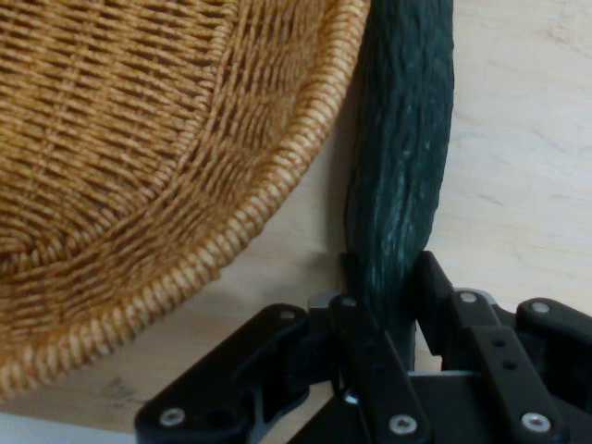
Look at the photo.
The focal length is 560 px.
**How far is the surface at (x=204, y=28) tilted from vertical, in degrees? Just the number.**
85

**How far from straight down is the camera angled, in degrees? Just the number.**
15

